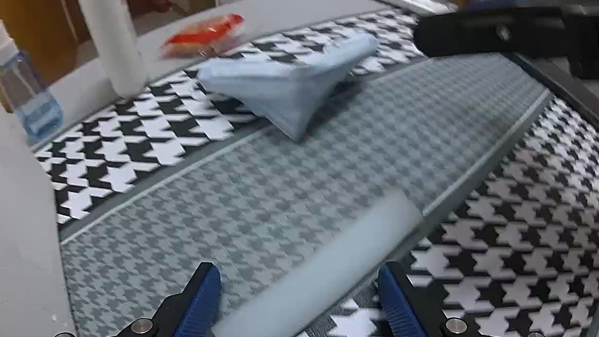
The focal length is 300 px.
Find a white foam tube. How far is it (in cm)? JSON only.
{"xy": [278, 313], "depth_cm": 11.1}
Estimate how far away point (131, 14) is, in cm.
268.5
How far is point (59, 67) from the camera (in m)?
1.594
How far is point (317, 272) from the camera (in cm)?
12.1
